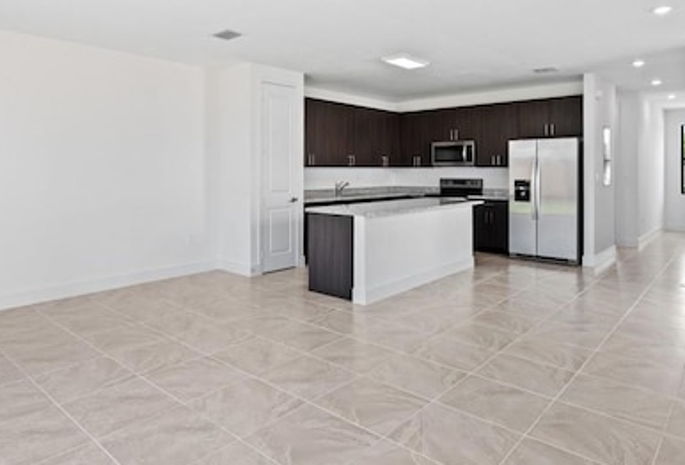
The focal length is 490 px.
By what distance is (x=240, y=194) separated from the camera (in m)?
6.11

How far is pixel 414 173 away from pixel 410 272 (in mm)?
4187

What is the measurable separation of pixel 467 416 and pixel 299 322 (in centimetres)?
187

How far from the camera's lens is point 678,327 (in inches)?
182

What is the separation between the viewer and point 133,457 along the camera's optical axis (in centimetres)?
233

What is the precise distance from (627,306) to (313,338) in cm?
325

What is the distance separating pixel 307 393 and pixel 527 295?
3301mm

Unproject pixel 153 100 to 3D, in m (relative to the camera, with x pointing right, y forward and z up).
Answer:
(-2.32, 5.59, 1.62)

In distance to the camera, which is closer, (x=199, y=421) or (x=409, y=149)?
(x=199, y=421)

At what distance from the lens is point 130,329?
4083 millimetres

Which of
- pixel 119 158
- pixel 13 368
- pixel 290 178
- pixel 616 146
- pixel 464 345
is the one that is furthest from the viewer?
pixel 616 146

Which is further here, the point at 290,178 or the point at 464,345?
the point at 290,178

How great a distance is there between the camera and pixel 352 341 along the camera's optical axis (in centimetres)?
395

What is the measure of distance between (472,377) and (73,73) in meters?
4.73

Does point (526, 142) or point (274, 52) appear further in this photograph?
point (526, 142)

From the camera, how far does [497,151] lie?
321 inches

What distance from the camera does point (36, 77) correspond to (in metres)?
4.50

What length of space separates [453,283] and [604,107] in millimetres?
3784

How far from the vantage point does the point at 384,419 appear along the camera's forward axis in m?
2.79

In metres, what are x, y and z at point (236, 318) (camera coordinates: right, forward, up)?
(-0.98, 4.45, -0.76)

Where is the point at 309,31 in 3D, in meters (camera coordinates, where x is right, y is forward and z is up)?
(-0.33, 4.56, 1.97)

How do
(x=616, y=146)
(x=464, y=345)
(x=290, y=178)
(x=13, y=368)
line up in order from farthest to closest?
(x=616, y=146) > (x=290, y=178) > (x=464, y=345) > (x=13, y=368)

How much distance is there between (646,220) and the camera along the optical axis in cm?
990
